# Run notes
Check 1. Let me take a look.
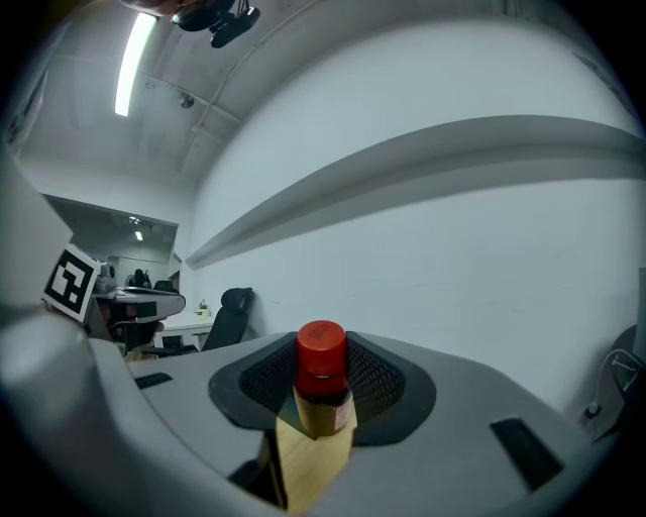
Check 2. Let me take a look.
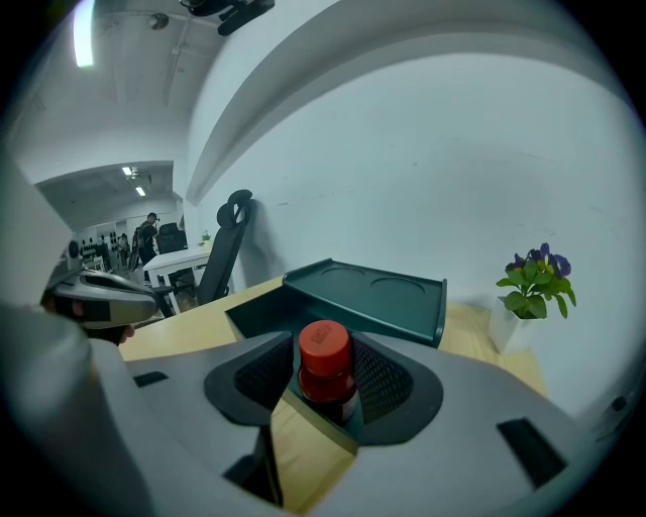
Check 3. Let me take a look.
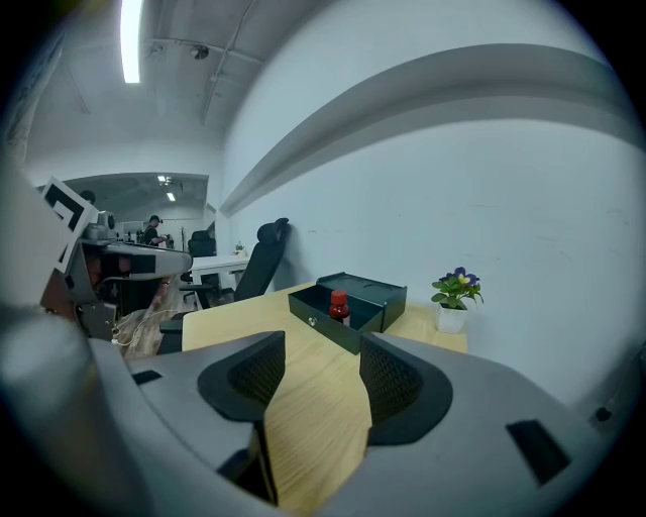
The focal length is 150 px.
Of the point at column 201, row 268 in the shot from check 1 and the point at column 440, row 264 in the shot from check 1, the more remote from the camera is the point at column 201, row 268 in the shot from check 1.
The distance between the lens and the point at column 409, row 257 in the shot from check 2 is 0.3 m.
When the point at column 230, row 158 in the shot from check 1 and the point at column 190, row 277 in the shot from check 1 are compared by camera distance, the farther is the point at column 190, row 277 in the shot from check 1.
